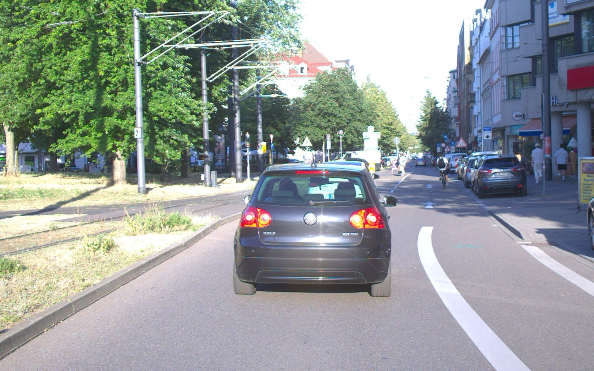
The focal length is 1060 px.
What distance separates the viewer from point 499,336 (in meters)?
9.12

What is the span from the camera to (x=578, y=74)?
45.8 m

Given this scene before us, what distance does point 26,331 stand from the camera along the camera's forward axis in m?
8.59

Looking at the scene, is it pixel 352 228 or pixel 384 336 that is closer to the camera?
pixel 384 336

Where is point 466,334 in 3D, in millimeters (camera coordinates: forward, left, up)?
(9277, -1503, -1324)

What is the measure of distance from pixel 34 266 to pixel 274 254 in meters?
4.65

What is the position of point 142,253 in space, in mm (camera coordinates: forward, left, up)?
(15586, 2237, -1053)

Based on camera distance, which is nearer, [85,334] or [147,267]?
[85,334]

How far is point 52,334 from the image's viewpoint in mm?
8988

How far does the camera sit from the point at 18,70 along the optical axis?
45078 millimetres

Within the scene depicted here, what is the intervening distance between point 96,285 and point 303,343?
3553 mm

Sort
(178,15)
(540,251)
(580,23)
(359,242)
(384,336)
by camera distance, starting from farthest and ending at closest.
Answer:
1. (580,23)
2. (178,15)
3. (540,251)
4. (359,242)
5. (384,336)

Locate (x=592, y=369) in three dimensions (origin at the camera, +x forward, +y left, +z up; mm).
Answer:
(7835, -2202, -1381)

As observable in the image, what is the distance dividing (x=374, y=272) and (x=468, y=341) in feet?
6.21

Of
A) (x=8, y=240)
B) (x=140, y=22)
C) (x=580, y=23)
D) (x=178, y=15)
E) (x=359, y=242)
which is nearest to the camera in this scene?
(x=359, y=242)

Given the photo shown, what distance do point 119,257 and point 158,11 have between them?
3315 centimetres

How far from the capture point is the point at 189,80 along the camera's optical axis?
45269 millimetres

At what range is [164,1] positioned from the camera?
4609cm

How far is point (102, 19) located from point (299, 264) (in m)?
33.1

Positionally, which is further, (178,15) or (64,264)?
(178,15)

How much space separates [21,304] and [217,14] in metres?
36.5

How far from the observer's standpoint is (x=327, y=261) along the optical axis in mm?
10623

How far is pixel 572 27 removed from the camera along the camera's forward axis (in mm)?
54862
